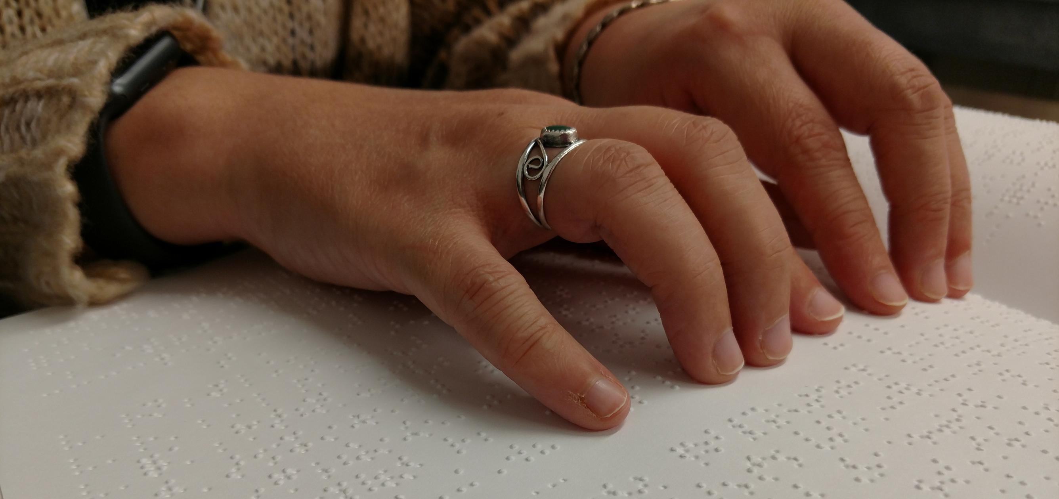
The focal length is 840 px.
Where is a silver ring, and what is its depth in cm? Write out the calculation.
Location: (543, 165)
Endpoints: (526, 215), (559, 125)
Size in the image = sqrt((559 - 526)**2 + (215 - 125)**2) = 96 px
True size ~ 2.0 cm
Distance from the camera = focal length * true size / size in the image = 840 * 2.0 / 96 = 17.5 cm
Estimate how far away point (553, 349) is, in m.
0.158
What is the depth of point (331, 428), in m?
0.157
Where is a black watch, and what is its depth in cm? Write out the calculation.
Location: (100, 181)
Endpoints: (125, 257), (136, 48)
Size in the image = sqrt((136 - 125)**2 + (257 - 48)**2) = 209 px
True size ~ 5.3 cm
Distance from the camera = focal length * true size / size in the image = 840 * 5.3 / 209 = 21.3 cm
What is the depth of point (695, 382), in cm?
16.7
